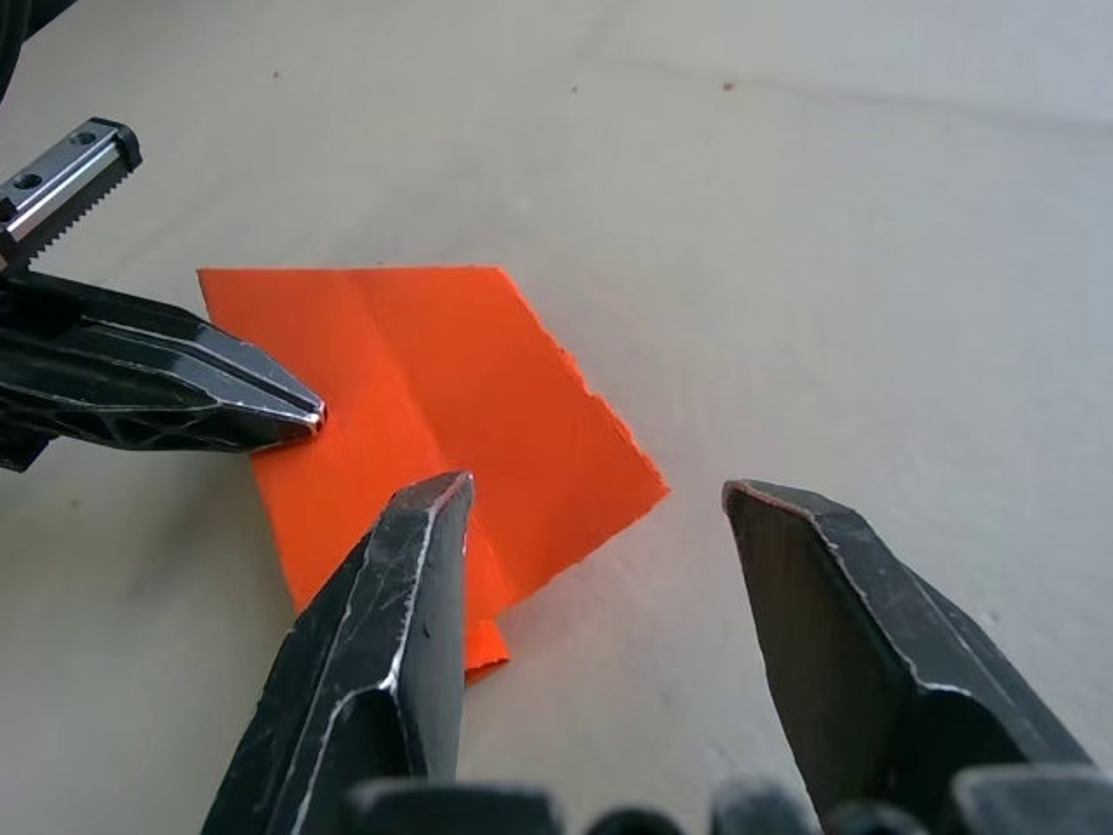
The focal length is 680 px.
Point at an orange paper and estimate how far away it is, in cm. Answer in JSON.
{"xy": [439, 374], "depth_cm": 16.8}
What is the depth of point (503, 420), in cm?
15.9
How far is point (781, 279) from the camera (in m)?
0.167
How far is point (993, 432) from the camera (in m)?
0.133
